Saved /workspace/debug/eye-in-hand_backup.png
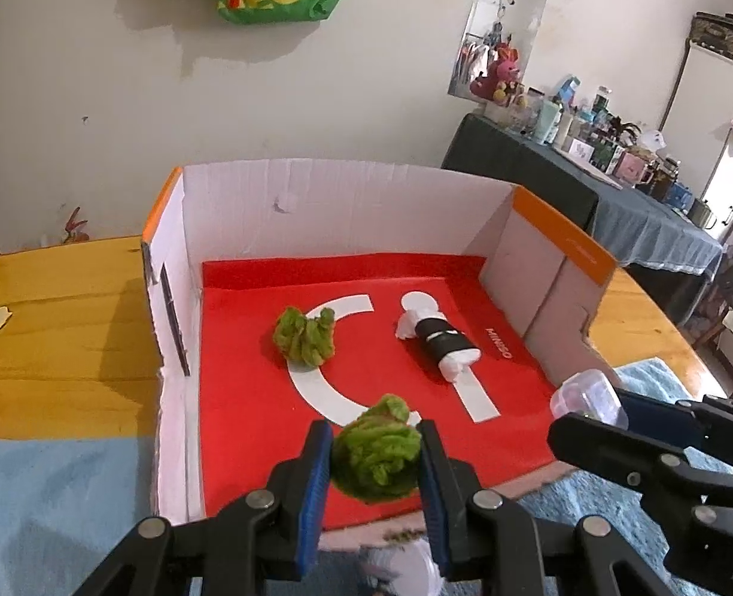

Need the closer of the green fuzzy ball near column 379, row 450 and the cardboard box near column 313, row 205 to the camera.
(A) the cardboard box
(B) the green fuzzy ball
B
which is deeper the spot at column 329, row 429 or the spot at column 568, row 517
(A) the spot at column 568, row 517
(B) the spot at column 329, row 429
A
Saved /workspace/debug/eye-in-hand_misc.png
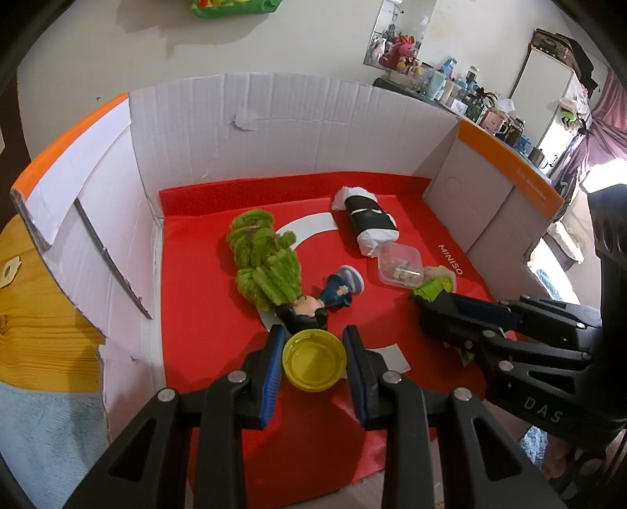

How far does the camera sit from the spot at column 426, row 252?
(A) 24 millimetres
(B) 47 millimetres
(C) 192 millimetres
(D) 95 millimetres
C
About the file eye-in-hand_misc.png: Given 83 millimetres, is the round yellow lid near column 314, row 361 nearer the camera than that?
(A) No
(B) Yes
A
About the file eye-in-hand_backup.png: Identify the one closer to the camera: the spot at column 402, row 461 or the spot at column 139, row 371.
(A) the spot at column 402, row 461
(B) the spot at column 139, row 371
A
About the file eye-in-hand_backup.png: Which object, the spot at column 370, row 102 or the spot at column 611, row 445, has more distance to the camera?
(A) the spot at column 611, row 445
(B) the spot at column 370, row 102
B
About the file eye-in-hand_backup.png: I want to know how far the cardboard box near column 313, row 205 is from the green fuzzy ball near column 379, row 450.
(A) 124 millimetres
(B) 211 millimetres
B
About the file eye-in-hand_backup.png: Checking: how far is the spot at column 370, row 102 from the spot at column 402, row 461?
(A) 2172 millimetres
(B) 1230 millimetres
B
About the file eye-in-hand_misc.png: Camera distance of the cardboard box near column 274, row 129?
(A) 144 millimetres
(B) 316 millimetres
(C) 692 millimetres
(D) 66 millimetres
A
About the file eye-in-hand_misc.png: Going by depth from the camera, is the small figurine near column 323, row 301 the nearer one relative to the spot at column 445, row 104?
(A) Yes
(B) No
A
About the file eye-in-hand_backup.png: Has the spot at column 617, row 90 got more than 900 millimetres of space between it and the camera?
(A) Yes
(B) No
A
